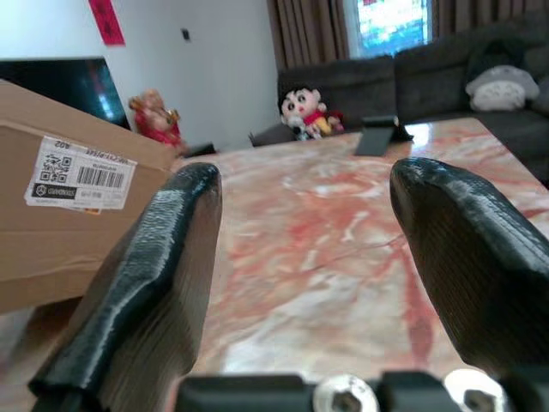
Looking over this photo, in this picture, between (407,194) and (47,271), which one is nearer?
(407,194)

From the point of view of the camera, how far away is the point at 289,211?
0.437 m

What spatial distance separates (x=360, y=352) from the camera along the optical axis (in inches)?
8.27

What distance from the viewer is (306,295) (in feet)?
0.896

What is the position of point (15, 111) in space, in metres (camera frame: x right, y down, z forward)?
(-0.163, -0.058, 0.217)

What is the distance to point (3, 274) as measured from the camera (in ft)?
0.746

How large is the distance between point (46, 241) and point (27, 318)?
120 mm

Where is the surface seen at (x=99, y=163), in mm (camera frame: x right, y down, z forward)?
(-136, -31, 270)

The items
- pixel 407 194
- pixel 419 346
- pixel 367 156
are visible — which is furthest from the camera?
pixel 367 156

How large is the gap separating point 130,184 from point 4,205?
0.300 ft

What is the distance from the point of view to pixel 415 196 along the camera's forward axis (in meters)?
0.081

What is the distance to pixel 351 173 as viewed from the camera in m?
0.516

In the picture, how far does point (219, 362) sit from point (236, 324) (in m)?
0.037

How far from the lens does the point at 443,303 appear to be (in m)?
0.076

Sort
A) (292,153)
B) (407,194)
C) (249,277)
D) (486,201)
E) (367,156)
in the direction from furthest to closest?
(292,153)
(367,156)
(249,277)
(407,194)
(486,201)

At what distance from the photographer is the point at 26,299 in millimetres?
244

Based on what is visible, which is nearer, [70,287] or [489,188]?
[489,188]

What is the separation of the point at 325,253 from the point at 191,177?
261 mm

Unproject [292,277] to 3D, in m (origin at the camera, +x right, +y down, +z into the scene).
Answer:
(0.015, 0.064, 0.301)

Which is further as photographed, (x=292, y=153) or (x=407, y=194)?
(x=292, y=153)

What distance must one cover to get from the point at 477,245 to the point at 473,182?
1.4 centimetres

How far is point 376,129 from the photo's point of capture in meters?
0.594

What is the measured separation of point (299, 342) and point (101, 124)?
218mm
